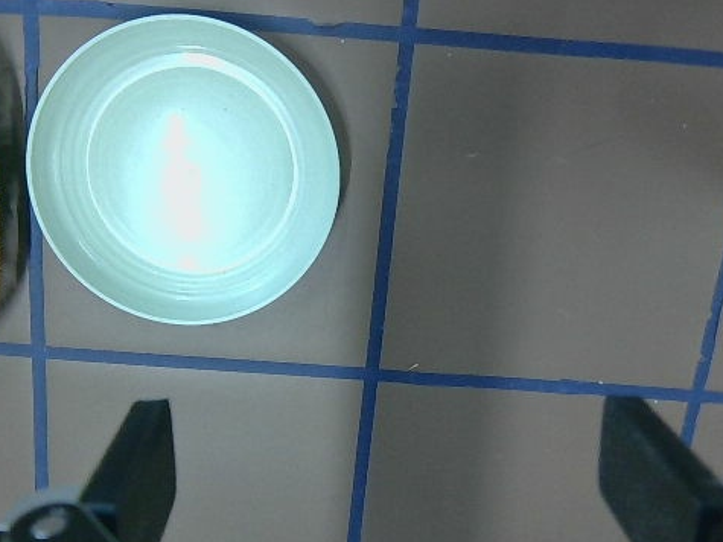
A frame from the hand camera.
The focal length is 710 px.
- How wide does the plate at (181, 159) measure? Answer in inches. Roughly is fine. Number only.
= 8
